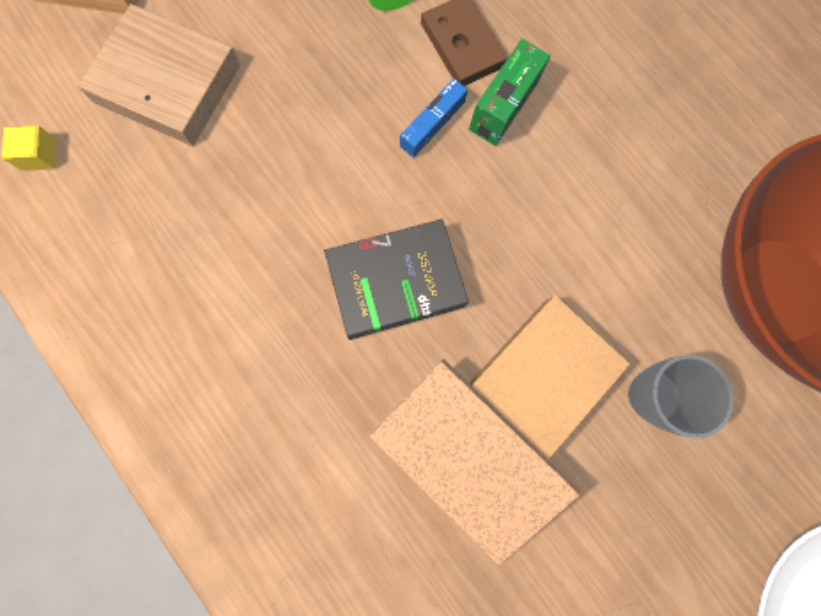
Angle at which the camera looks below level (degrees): 81
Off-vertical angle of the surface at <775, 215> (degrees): 35
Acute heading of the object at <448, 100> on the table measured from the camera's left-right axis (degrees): 50
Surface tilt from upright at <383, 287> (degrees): 90
